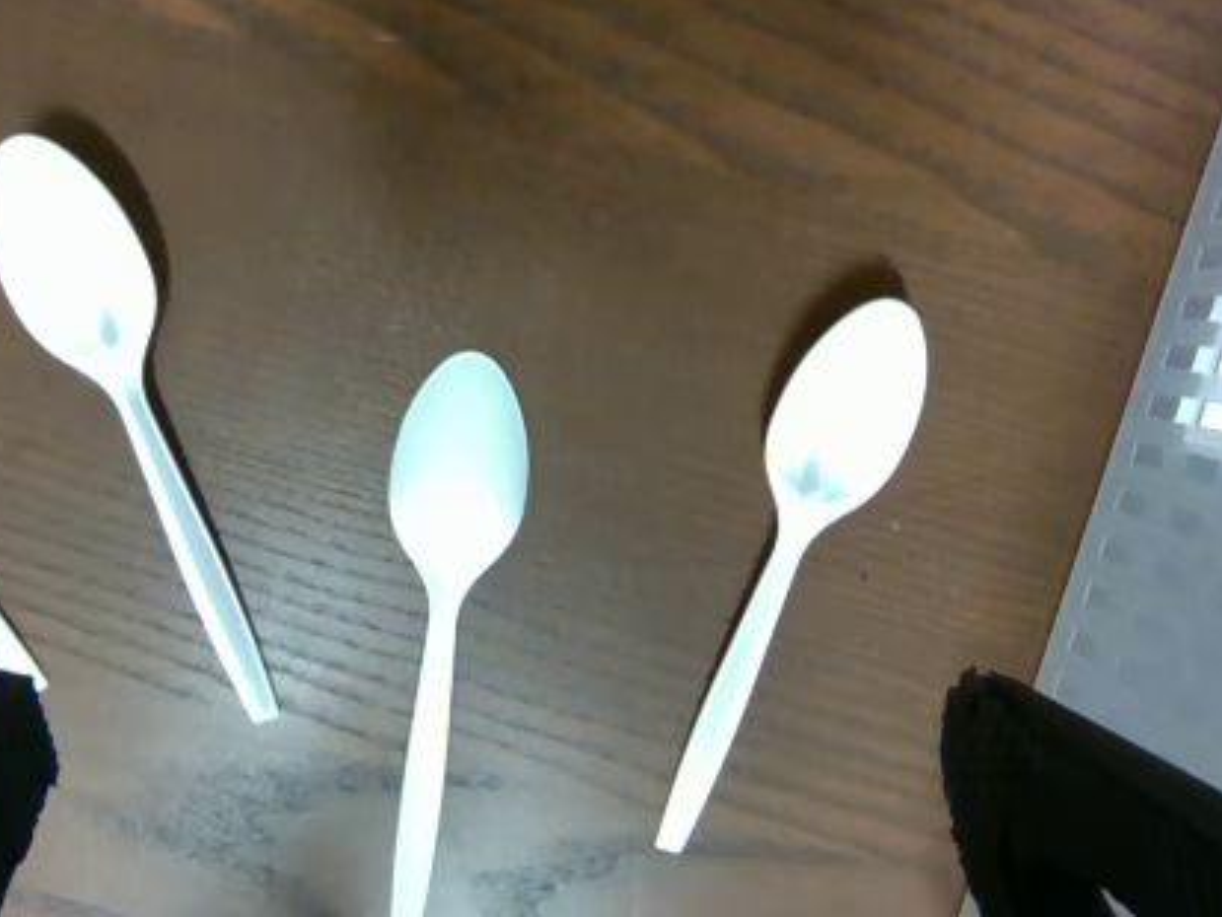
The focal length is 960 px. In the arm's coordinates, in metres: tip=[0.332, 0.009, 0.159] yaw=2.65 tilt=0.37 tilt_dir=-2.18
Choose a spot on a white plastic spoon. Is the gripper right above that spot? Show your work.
White plastic spoon: at (460, 459)
Spot straight below the gripper: (452, 459)
Offset right in the image ≈ 0.003 m
Offset up in the image ≈ -0.001 m
Image right, in the arm's axes = (cos(yaw), sin(yaw)) = (cos(2.65), sin(2.65)) = (-0.882, 0.472)
Image up, in the arm's axes = (-sin(yaw), cos(yaw)) = (-0.472, -0.882)
Move = offset right × image right + offset up × image up = 0.003 × (-0.882, 0.472) + (-0.001) × (-0.472, -0.882) = (-0.002, 0.002) m
Goal = tip + move = (0.332, 0.009) + (-0.002, 0.002) = (0.330, 0.011) m
Length of the move = √((-0.002)² + 0.002²) = 0.003 m
Lined up (within 0.02 m)? 0.003 < 0.02, so yes
